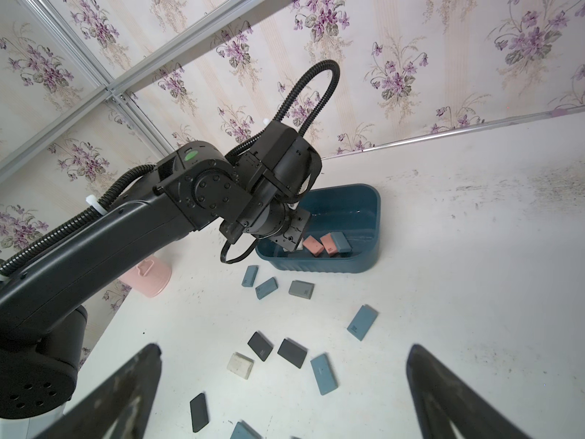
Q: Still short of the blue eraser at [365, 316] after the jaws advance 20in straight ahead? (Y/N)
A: N
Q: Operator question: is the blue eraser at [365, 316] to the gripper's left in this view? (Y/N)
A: N
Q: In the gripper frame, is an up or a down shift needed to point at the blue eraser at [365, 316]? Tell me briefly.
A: It's down in the gripper's frame.
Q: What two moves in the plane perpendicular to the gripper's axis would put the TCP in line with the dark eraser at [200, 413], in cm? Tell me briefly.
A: Shift 13.3cm left and 36.3cm down.
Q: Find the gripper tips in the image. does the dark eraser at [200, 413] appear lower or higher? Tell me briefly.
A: The dark eraser at [200, 413] is lower in the image.
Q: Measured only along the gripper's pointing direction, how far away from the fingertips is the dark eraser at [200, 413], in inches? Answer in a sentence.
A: The remaining forward travel before the fingers are even with the dark eraser at [200, 413] is 6.5in.
